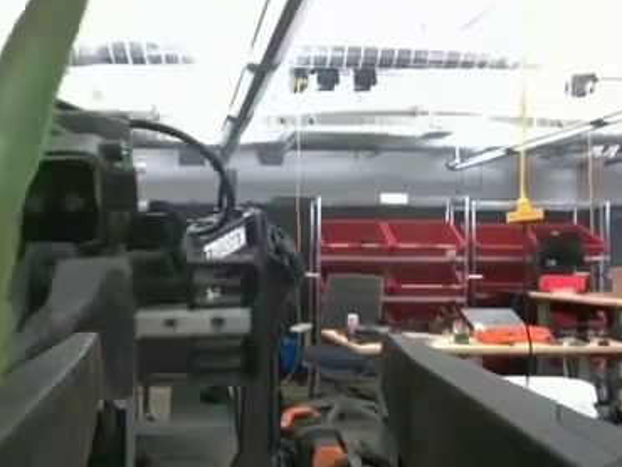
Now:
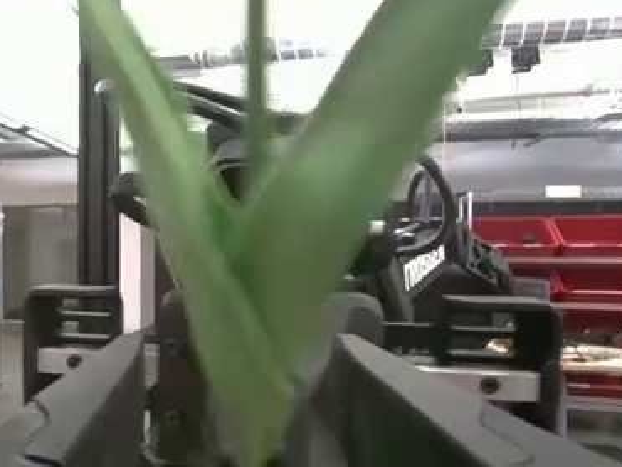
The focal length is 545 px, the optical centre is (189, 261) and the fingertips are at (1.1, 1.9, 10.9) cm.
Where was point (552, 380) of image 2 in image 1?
[265, 315]
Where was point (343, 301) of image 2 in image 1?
[102, 261]
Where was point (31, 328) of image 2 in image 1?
out of view
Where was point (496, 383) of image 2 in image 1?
[222, 319]
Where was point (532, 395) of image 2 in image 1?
[247, 327]
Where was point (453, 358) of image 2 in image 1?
[196, 304]
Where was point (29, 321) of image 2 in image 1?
out of view
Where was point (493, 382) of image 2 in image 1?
[219, 318]
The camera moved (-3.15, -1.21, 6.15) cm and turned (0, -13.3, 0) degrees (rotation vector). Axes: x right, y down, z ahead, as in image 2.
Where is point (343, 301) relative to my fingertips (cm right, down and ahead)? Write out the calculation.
Same point in image 1: (102, 261)
Lens distortion: small
Corrected for the turn = (102, 261) rotated by (0, 13.3, 0) degrees = (229, 261)
Disparity in x = 229 - 343 = -114 px
Pixels from centre = 229 - 189 = 40 px
Depth = (focal length · move right - pixels from centre · move ahead) / disparity = (545 · (-3.15) - 40 · 6.15) / (-114) = (-1716.75 - 246) / (-114) = -1962.75 / (-114) = 17.2 cm
Right of the camera = (x - centre x) · depth / focal length = (343 - 189) · 17.2 / 545 = 4.9 cm
Down from the camera = (y - centre y) · depth / focal length = (301 - 261) · 17.2 / 545 = 1.3 cm
Offset = (right, down, depth) - fingertips = (4.9, 1.3, 17.2) - (1.1, 1.9, 10.9) = (3.8, -0.6, 6.3) cm
Would the fingertips close on that exact spot? no
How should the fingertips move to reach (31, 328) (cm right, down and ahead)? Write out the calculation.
Same point in image 1: out of view, so can't triangulate
Depth by eye ≈ 21.2 cm
Right of the camera = (x - centre x) · depth / focal length = (31 - 189) · 21.2 / 545 = -6.1 cm
Down from the camera = (y - centre y) · depth / focal length = (328 - 261) · 21.2 / 545 = 2.6 cm
Offset = (right, down, depth) - fingertips = (-6.1, 2.6, 21.2) - (1.1, 1.9, 10.9) = (-7.2, 0.7, 10.3) cm
Would the fingertips close on that exact spot? no
